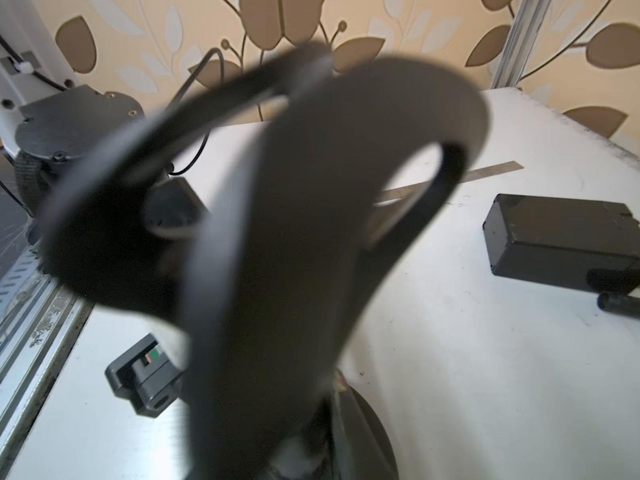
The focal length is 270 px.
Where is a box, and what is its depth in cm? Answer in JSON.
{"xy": [567, 241], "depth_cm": 22.7}
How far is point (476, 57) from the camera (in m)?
0.556
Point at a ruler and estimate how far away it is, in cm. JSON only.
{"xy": [493, 171], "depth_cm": 37.2}
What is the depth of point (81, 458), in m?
0.202
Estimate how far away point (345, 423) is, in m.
0.070
